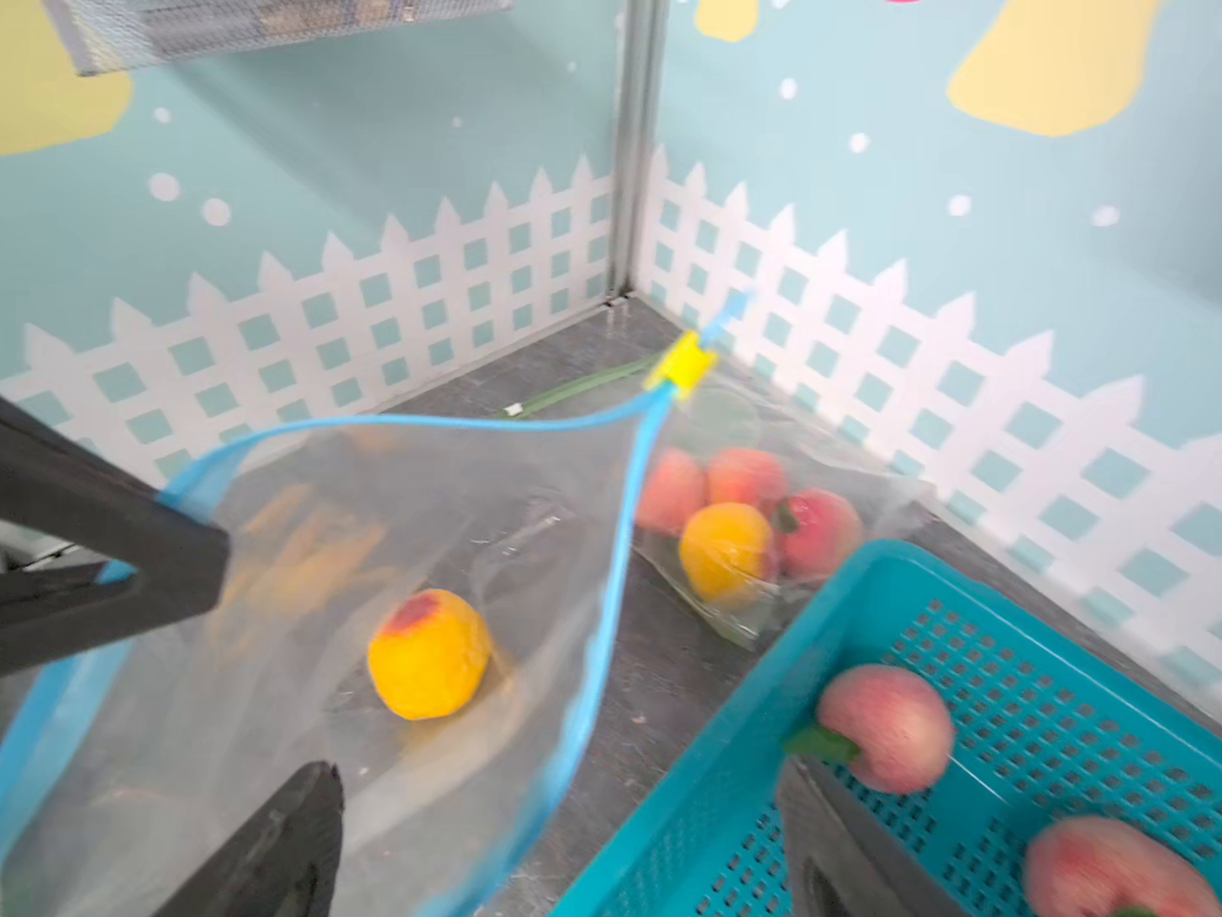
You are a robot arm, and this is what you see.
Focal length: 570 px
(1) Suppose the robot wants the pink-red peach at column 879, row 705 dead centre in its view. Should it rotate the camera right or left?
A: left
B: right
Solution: B
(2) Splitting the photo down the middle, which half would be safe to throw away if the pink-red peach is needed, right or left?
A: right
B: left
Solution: B
